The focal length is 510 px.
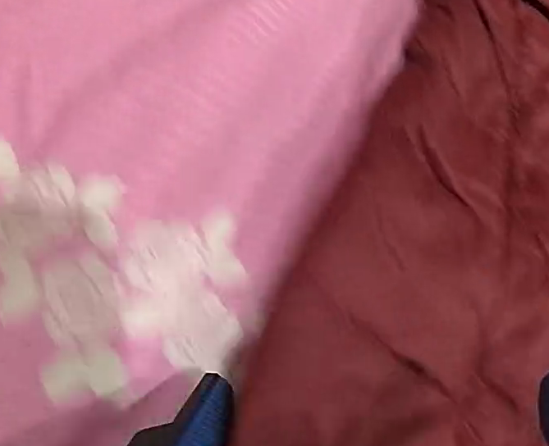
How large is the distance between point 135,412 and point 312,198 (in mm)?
97

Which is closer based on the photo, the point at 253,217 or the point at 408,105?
the point at 253,217

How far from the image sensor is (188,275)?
5.98 inches

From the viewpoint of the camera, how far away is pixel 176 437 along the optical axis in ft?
0.29

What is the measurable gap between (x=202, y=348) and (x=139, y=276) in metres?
0.03

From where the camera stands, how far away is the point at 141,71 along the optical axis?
6.80 inches

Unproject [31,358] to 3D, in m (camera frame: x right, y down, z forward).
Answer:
(-0.067, 0.035, 0.121)

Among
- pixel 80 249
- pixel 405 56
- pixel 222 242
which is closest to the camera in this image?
pixel 80 249

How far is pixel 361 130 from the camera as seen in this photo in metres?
0.21

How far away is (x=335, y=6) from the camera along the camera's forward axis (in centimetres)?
23.2

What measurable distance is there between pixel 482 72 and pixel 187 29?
0.459 ft

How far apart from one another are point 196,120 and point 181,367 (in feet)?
0.28

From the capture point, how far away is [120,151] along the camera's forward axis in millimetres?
158

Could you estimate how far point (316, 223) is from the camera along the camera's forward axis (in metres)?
0.18

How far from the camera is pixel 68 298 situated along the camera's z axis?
0.436 feet

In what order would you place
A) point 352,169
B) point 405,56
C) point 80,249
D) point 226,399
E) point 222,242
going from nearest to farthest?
point 226,399 < point 80,249 < point 222,242 < point 352,169 < point 405,56

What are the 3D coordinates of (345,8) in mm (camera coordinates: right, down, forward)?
(31, -108, 235)

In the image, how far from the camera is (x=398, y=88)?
21.6cm

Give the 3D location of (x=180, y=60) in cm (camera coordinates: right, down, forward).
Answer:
(-3.7, -6.1, 18.1)

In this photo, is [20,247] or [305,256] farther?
[305,256]

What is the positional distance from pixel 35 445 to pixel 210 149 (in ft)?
0.36

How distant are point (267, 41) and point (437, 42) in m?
0.09

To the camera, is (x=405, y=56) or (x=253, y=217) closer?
(x=253, y=217)
